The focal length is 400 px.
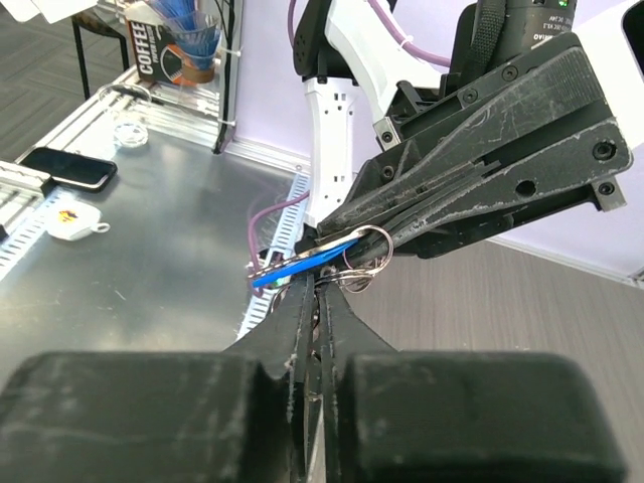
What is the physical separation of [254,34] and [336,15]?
0.316 metres

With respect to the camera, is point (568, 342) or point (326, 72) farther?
point (568, 342)

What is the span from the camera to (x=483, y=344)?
660mm

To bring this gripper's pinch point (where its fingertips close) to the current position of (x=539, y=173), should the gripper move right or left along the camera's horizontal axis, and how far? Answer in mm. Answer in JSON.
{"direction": "right", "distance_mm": 88}

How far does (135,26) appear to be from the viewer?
824 mm

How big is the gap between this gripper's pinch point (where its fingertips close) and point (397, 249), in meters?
0.054

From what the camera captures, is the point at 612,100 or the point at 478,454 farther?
the point at 612,100

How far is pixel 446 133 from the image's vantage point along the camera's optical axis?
7.11 inches

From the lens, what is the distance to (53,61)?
2.157 meters

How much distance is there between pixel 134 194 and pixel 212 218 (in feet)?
0.468

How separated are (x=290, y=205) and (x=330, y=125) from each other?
269 mm

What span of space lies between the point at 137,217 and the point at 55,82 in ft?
6.368

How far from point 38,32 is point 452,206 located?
9.919ft

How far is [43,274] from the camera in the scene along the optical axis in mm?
555

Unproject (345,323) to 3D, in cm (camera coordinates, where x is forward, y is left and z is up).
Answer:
(9.8, -0.5, -2.0)

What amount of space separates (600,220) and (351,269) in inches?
36.22

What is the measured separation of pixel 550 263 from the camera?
2.755 ft

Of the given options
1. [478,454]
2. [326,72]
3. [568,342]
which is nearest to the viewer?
[478,454]

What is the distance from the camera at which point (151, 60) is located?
876 mm

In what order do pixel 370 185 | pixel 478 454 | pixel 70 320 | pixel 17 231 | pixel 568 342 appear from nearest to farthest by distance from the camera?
pixel 478 454
pixel 370 185
pixel 70 320
pixel 17 231
pixel 568 342

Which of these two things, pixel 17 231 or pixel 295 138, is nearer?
pixel 17 231

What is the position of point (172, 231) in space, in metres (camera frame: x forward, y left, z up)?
(0.653, 0.251, 0.015)

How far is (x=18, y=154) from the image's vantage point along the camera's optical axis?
5.551ft

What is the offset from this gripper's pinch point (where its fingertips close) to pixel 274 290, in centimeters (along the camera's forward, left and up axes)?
(47.6, 7.5, -6.0)

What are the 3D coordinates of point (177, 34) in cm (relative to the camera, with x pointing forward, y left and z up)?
(75.5, 28.2, 39.9)

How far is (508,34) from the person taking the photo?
22.7 cm

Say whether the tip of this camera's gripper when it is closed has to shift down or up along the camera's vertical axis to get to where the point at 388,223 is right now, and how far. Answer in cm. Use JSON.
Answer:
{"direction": "up", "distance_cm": 2.4}
